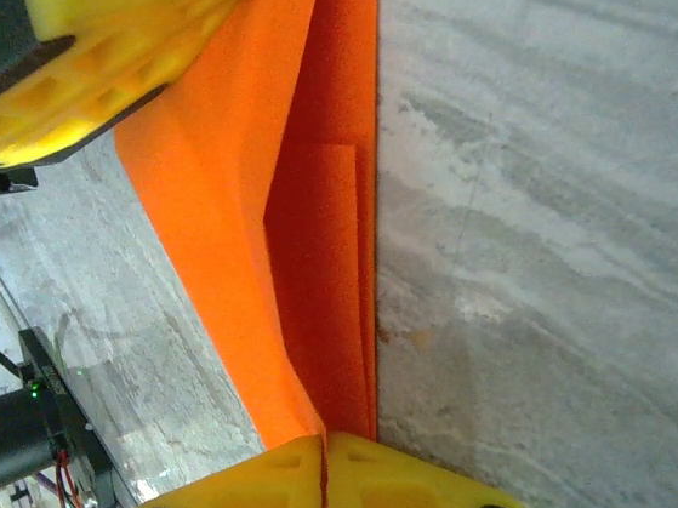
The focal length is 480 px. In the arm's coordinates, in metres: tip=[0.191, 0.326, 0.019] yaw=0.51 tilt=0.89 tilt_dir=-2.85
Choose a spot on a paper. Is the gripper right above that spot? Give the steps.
Paper: at (319, 229)
Going straight down, the gripper lands at: (341, 449)
Gap right in the picture ≈ -0.002 m
Gap up in the picture ≈ 0.045 m
Picture right, in the arm's axes = (cos(yaw), sin(yaw)) = (cos(0.51), sin(0.51)) = (0.873, 0.488)
Picture up, in the arm's axes = (-sin(yaw), cos(yaw)) = (-0.488, 0.873)
Move = gap right * picture right + gap up * picture up = -0.002 * (0.873, 0.488) + 0.045 * (-0.488, 0.873) = (-0.024, 0.038) m
Target = tip + move = (0.191, 0.326) + (-0.024, 0.038) = (0.167, 0.364) m
Length of the move = sqrt((-0.024)^2 + 0.038^2) = 0.045 m
Lined up (within 0.02 m)? 0.045 >= 0.02, so no
